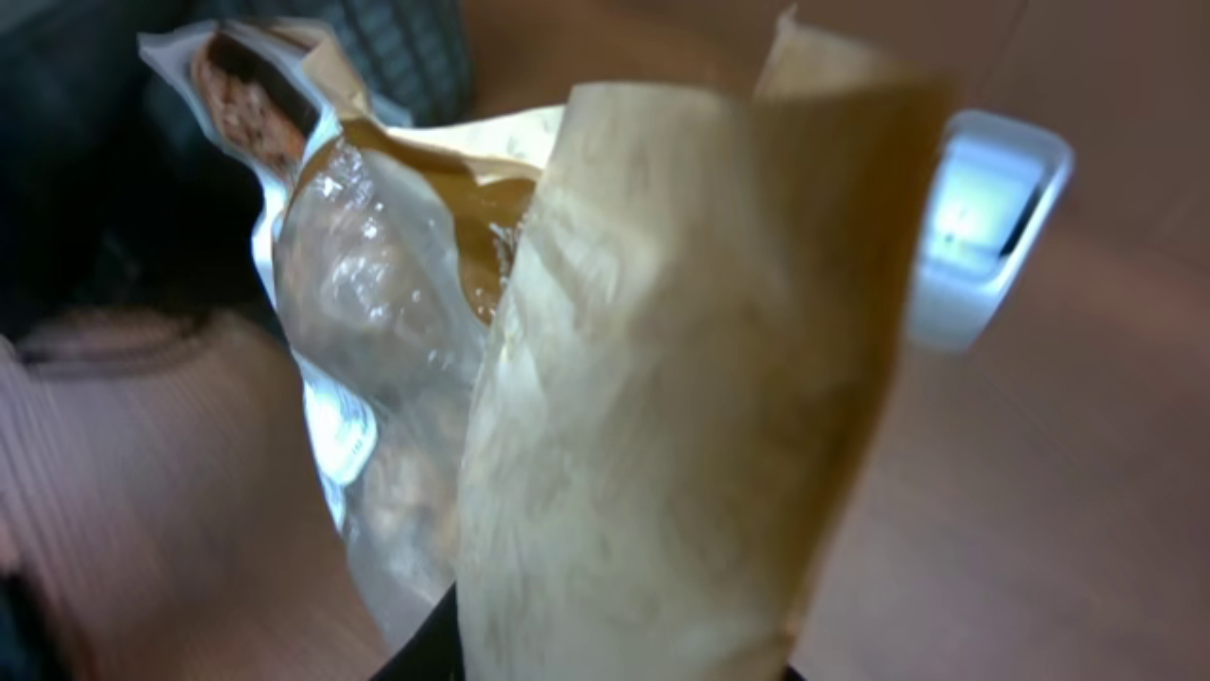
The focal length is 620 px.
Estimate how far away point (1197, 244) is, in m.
0.43
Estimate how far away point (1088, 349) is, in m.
0.41
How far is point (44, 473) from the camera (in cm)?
50.4
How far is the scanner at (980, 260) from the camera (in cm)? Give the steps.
Real span ≈ 15.5 cm
Endpoints: (958, 350), (1017, 121)
Span in pixels = sqrt((1017 - 958)^2 + (350 - 121)^2) = 236 px
Depth = focal length * real span / span in pixels = 620 * 15.5 / 236 = 40.7 cm
